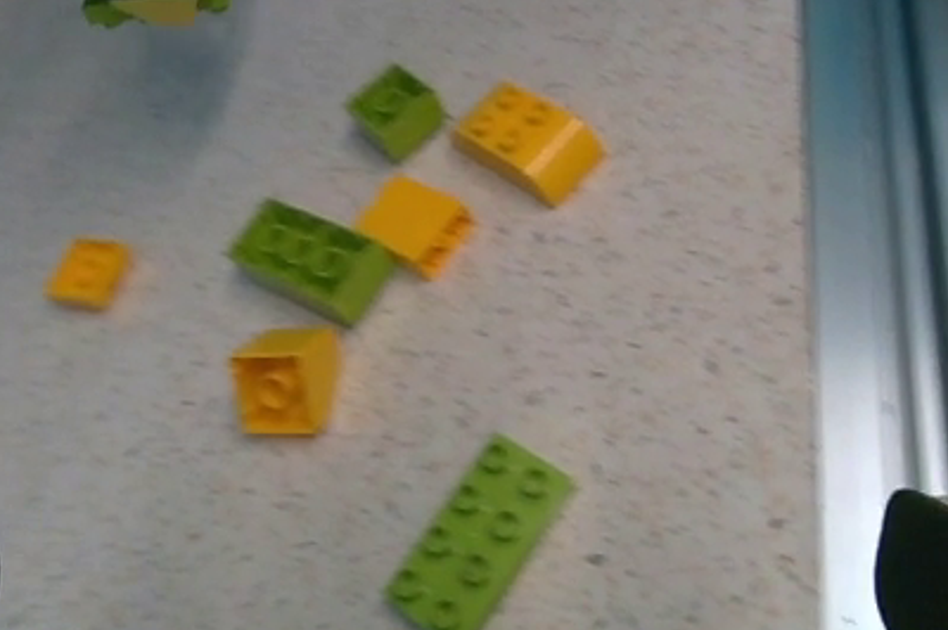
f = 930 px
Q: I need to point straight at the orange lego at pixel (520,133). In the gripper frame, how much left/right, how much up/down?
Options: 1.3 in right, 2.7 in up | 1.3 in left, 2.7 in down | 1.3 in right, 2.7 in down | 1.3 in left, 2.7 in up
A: 1.3 in right, 2.7 in down
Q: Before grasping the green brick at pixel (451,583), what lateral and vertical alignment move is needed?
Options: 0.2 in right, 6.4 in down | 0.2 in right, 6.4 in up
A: 0.2 in right, 6.4 in down
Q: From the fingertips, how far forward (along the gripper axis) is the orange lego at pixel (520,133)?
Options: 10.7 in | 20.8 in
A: 10.7 in
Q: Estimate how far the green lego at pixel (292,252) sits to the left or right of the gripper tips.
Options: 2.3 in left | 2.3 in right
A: 2.3 in left
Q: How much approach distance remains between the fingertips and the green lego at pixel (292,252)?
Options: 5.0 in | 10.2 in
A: 10.2 in
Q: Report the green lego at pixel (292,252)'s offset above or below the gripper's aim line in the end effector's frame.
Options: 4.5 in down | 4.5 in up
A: 4.5 in down
